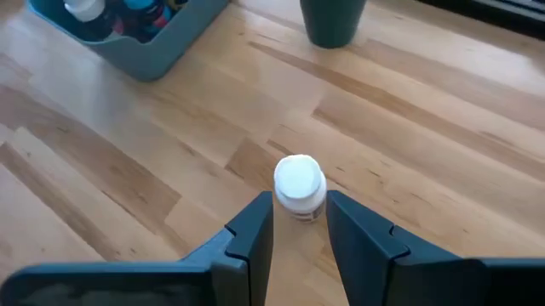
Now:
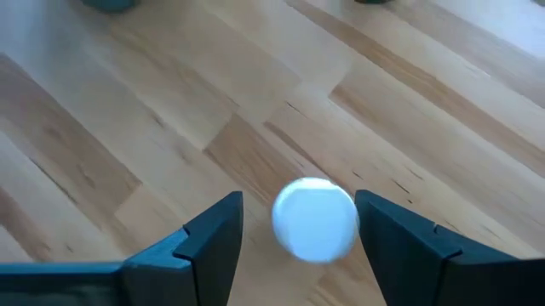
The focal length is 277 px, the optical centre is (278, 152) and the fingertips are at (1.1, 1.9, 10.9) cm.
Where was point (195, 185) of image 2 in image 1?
[221, 193]
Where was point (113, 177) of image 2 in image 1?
[161, 194]
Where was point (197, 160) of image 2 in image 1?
[221, 174]
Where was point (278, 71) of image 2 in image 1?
[272, 104]
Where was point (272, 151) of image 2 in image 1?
[275, 161]
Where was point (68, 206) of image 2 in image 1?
[130, 220]
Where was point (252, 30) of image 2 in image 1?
[250, 78]
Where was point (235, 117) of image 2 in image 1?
[246, 140]
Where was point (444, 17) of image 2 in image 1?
[389, 50]
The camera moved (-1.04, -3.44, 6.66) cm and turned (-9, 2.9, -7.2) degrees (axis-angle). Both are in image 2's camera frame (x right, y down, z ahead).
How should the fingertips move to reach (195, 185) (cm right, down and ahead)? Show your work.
Same point in image 1: (221, 193)
Lens distortion: small
Without the rotation = (221, 193) rotated by (9, -2.9, 7.2) degrees = (205, 141)
Shift in y = 141 - 185 = -44 px
Pixels from centre = 141 - 152 = -11 px
Depth = (focal length · move down - pixels from centre · move ahead) / shift = (277 · (-3.44) - (-11) · 6.66) / (-44) = (-952.88 - (-73.26)) / (-44) = -879.62 / (-44) = 20.0 cm
Right of the camera = (x - centre x) · depth / focal length = (195 - 278) · 20.0 / 277 = -6.0 cm
Down from the camera = (y - centre y) · depth / focal length = (185 - 152) · 20.0 / 277 = 2.4 cm
Offset = (right, down, depth) - fingertips = (-6.0, 2.4, 20.0) - (1.1, 1.9, 10.9) = (-7.1, 0.5, 9.1) cm
Between the fingers? no
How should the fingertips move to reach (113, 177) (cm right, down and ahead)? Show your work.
Same point in image 1: (161, 194)
Lens distortion: small
Without the rotation = (161, 194) rotated by (9, -2.9, 7.2) degrees = (143, 135)
Shift in y = 135 - 177 = -42 px
Pixels from centre = 135 - 152 = -17 px
Depth = (focal length · move down - pixels from centre · move ahead) / shift = (277 · (-3.44) - (-17) · 6.66) / (-42) = (-952.88 - (-113.22)) / (-42) = -839.66 / (-42) = 20.0 cm
Right of the camera = (x - centre x) · depth / focal length = (113 - 278) · 20.0 / 277 = -11.9 cm
Down from the camera = (y - centre y) · depth / focal length = (177 - 152) · 20.0 / 277 = 1.8 cm
Offset = (right, down, depth) - fingertips = (-11.9, 1.8, 20.0) - (1.1, 1.9, 10.9) = (-13.0, -0.1, 9.1) cm
Between the fingers? no
